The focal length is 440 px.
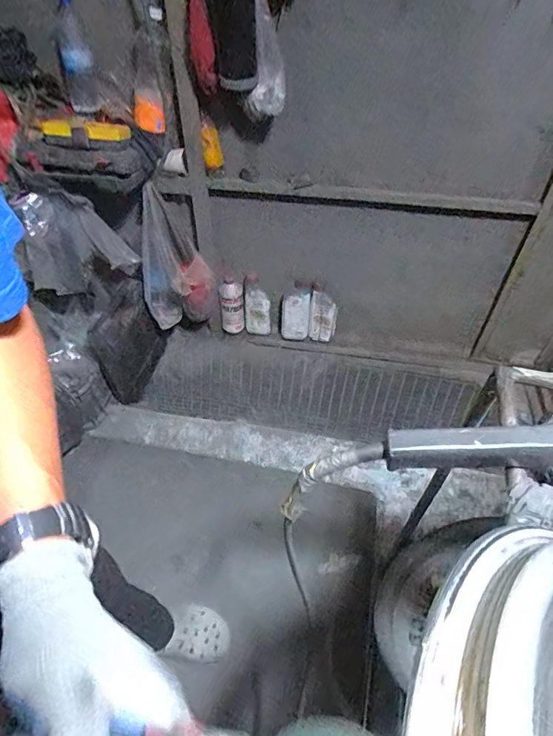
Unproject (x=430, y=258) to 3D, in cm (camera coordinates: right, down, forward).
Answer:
(48.0, -34.1, 137.2)

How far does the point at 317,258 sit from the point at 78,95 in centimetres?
75.4

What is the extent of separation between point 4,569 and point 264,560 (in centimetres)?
91.8

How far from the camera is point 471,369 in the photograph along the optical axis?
4.919 ft

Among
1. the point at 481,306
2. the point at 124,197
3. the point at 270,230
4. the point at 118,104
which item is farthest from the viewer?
the point at 481,306

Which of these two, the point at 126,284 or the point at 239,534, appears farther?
the point at 126,284

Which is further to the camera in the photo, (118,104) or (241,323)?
(241,323)

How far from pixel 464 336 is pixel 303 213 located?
2.281 ft

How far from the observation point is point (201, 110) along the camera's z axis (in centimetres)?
106.8

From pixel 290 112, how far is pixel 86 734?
1351 mm

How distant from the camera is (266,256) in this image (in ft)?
4.494

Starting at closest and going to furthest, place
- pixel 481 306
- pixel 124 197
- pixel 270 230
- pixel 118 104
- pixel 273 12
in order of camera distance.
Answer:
pixel 273 12 → pixel 118 104 → pixel 124 197 → pixel 270 230 → pixel 481 306

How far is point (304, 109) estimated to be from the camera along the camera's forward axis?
1.207 m

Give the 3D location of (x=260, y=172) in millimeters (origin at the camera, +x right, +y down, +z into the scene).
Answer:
(-44, -534, 1200)

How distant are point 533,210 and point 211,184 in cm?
86.6

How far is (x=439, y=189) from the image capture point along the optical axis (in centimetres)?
126.8

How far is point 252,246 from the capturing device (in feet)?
4.437

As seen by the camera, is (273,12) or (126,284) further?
(126,284)

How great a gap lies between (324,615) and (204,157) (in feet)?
3.844

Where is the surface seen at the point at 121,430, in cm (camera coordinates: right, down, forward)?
(-47.4, 19.1, 134.0)

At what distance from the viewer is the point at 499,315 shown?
57.62 inches

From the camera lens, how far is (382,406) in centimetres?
142.1

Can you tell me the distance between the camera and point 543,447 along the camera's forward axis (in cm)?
42.1
